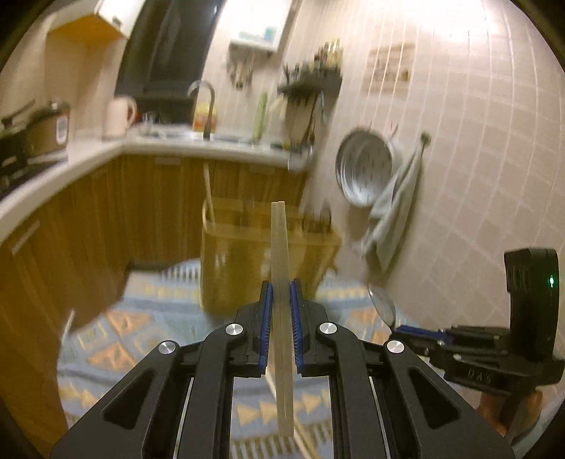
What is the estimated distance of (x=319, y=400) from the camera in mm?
211

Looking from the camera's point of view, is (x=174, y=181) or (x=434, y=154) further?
(x=174, y=181)

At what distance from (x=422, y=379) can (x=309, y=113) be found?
4.314ft

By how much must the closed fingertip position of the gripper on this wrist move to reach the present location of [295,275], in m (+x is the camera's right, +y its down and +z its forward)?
(0.018, 0.023, 0.164)

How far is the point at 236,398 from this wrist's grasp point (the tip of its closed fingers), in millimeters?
174

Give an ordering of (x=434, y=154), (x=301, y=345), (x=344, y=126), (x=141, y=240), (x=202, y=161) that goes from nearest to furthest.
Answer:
(x=301, y=345) < (x=434, y=154) < (x=344, y=126) < (x=202, y=161) < (x=141, y=240)

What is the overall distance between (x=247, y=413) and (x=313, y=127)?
1.138 meters

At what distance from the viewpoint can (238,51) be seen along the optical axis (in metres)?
1.104

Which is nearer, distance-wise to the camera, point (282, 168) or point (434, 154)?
point (434, 154)

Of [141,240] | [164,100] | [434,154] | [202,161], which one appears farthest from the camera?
[164,100]

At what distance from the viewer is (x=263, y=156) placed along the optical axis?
107.0cm

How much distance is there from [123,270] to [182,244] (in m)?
0.417

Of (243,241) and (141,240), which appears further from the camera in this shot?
(141,240)

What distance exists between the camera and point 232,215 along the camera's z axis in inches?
11.52

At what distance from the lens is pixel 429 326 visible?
1.511 feet

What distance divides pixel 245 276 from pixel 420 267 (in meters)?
0.510

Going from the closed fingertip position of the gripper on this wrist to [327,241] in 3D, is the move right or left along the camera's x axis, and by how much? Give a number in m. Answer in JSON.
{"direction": "right", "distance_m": 0.058}

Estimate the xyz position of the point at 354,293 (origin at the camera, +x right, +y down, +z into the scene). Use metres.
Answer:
(0.149, 0.124, 0.423)

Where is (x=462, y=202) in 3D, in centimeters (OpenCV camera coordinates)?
(44.8, -7.8, 39.9)

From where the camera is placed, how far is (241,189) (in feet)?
3.728

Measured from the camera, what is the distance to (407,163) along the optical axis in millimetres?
522

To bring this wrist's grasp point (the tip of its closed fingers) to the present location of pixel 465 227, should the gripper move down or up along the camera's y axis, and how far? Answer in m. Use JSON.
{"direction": "up", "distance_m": 0.050}

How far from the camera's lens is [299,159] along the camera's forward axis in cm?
109.8

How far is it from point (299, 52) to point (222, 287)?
5.279ft

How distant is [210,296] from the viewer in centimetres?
27.5

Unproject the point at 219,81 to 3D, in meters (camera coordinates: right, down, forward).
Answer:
(-0.458, -1.101, 1.235)

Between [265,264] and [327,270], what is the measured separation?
0.103m
